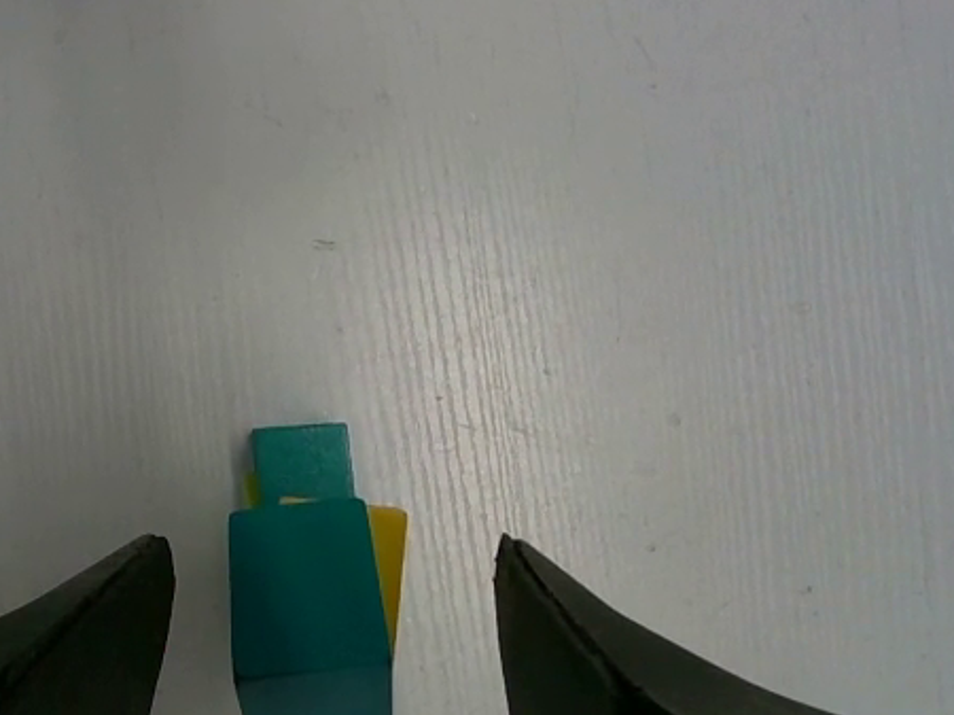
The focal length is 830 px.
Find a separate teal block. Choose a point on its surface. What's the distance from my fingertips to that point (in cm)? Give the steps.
Where the fingertips would meet: pixel (332, 559), depth ≈ 14.9 cm
Separate teal block: pixel (297, 459), depth ≈ 21.5 cm
Forward = object depth - fingertip depth = 21.5 - 14.9 = 6.6 cm
Right of the fingertips ≈ -1.2 cm
Down from the fingertips ≈ -1.8 cm
Distance = √(forward² + right² + down²) = √(6.6² + (-1.2)² + (-1.8)²) = 6.9 cm
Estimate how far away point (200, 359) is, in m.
0.25
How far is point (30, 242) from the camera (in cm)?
24.4
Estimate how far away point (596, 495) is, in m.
0.26
